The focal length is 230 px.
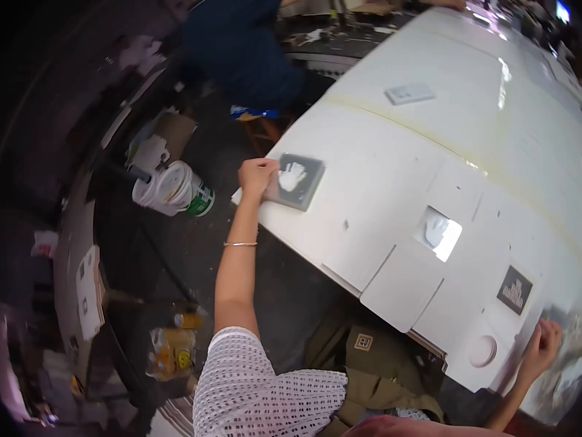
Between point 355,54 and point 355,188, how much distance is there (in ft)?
2.440

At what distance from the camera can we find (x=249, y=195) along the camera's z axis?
17.75 inches

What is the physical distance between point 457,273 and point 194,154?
2127 millimetres

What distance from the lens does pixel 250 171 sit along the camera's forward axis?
0.472 metres

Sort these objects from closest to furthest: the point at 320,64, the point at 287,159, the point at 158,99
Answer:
1. the point at 287,159
2. the point at 320,64
3. the point at 158,99

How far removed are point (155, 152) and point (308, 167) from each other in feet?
6.518

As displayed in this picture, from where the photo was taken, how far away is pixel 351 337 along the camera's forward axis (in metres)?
0.423

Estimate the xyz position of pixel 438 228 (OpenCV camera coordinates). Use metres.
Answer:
(0.275, 0.016, 0.354)

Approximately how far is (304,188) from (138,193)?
155.2 cm

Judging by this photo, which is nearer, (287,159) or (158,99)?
(287,159)

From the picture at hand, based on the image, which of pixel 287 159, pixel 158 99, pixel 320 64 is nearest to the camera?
pixel 287 159

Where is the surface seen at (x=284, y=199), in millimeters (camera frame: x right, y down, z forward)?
(-15, -43, 500)

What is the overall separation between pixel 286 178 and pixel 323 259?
198 millimetres

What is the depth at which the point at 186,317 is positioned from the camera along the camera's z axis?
1.271m

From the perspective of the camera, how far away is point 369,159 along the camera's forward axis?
47.2cm

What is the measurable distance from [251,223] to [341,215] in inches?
7.15

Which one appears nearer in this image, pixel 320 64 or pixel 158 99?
pixel 320 64

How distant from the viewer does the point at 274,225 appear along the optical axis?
0.507 metres

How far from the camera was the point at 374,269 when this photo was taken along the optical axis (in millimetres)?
381

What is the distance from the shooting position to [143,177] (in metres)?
1.412

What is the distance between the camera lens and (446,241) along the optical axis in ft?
1.103

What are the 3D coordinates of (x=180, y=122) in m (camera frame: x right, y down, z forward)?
(-1.145, -0.993, 1.965)
